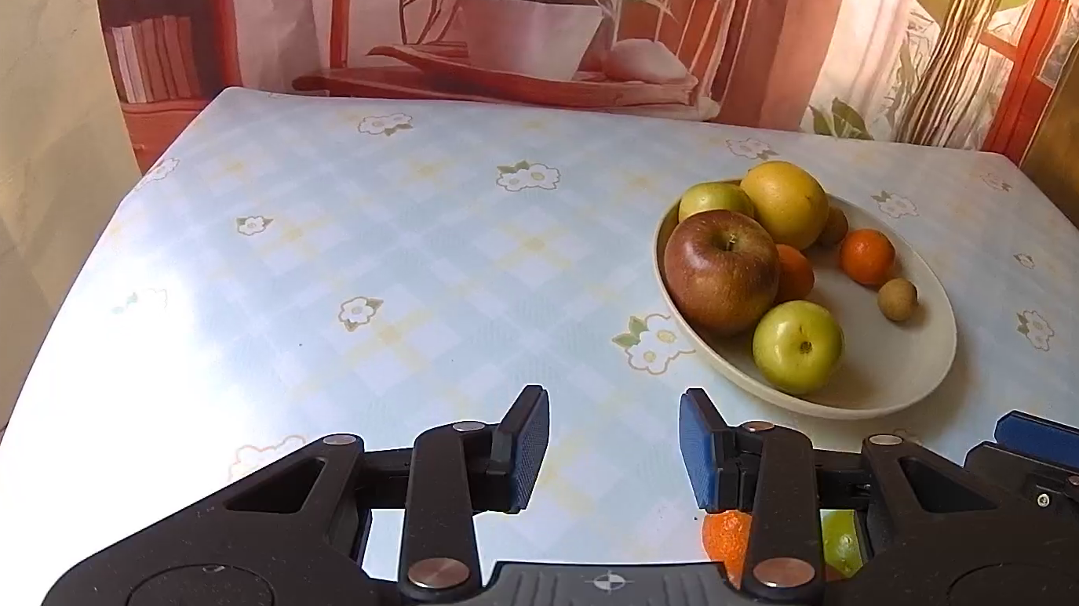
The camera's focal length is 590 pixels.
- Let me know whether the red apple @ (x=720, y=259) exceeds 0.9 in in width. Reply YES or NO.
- YES
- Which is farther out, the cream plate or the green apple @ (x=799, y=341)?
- the cream plate
